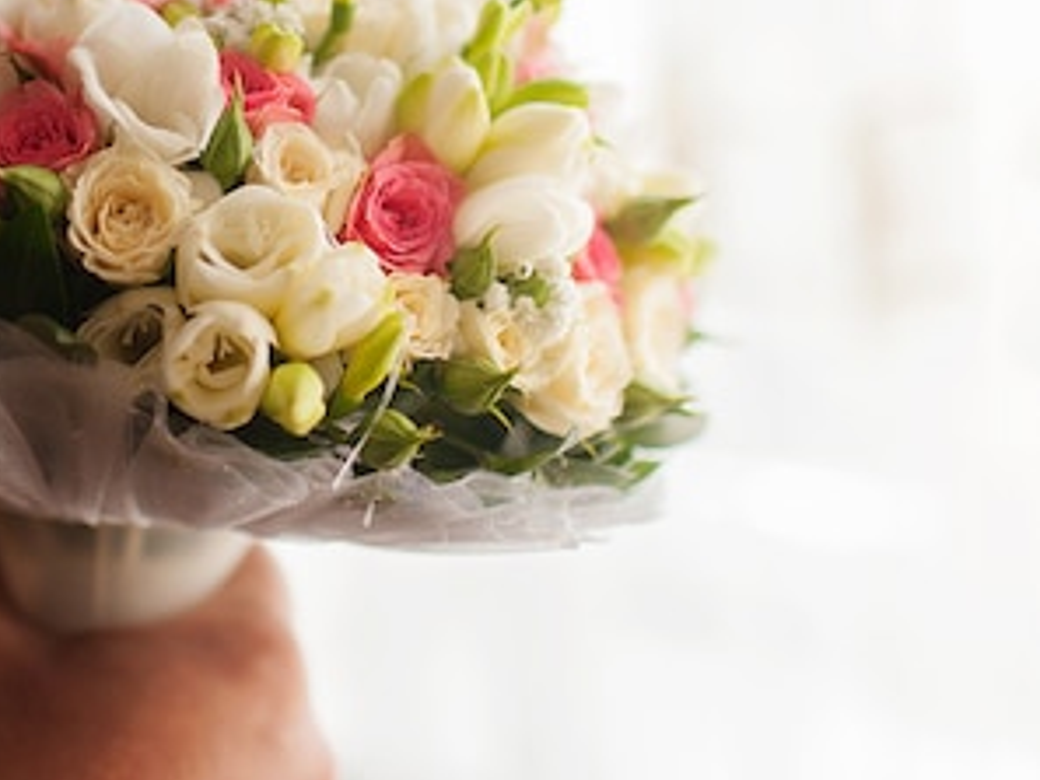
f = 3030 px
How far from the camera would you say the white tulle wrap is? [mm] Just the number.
659
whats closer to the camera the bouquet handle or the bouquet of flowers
bouquet of flowers
